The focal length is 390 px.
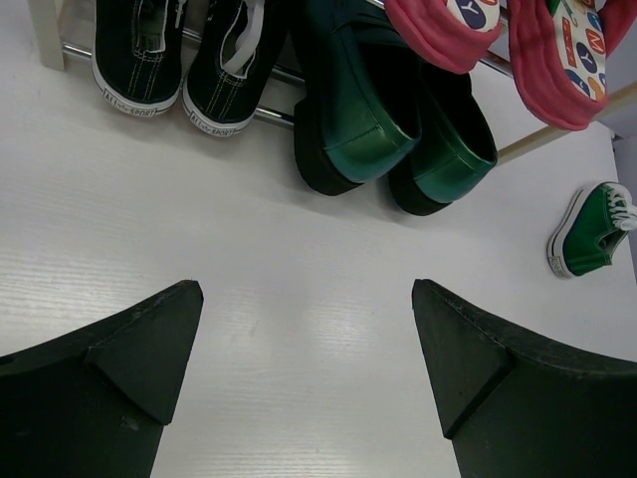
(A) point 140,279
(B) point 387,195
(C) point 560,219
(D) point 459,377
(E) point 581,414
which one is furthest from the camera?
(C) point 560,219

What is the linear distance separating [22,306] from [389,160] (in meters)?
0.304

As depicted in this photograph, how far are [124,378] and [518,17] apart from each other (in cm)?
35.4

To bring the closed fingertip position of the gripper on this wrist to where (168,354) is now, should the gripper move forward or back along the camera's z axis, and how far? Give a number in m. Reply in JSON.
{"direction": "back", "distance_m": 0.029}

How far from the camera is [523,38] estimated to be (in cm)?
29.0

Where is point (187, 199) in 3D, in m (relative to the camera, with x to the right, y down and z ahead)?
(-0.123, -0.041, 0.356)

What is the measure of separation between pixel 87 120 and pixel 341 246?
0.264 meters

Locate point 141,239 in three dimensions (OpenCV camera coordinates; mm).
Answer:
(-153, -4, 330)

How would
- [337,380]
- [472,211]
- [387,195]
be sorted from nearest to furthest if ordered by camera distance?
[337,380]
[387,195]
[472,211]

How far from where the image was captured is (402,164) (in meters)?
0.413

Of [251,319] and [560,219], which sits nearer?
[251,319]

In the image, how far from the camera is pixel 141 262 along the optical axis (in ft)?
1.069

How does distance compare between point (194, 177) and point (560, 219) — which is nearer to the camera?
point (194, 177)

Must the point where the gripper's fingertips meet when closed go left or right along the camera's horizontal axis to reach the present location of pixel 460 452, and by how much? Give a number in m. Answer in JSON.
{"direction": "right", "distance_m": 0.043}

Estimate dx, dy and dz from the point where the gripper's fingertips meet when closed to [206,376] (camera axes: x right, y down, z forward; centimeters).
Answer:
(-9.1, 9.6, 17.8)

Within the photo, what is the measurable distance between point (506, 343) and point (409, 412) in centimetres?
36.8

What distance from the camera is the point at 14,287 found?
0.282 metres

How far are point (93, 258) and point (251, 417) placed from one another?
0.187 metres

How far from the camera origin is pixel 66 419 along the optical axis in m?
0.073

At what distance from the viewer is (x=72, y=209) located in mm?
311

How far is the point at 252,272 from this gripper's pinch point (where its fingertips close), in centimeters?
22.7

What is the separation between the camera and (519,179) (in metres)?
0.606

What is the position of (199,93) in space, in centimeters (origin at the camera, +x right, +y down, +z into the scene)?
(-9.9, -12.3, 31.3)

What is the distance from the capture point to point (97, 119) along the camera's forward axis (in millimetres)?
336

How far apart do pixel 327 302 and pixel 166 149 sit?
21.3 centimetres

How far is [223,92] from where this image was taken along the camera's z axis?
0.306 meters

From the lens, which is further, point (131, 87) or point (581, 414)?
point (131, 87)
